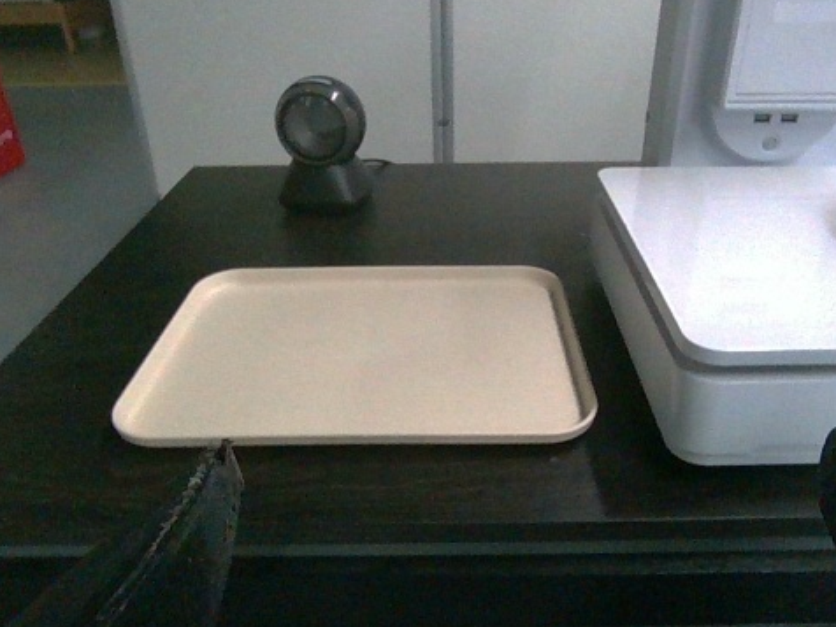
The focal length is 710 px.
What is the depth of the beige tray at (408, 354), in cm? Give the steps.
True size ≈ 30.2 cm
Endpoints: (145, 358), (579, 353)
Size in pixels = √((579 - 145)² + (358 - 353)²) = 434 px
Depth = focal length · true size / size in pixels = 710 · 30.2 / 434 = 49.4 cm
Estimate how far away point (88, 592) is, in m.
0.072
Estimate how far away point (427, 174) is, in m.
0.849
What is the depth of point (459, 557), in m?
0.379
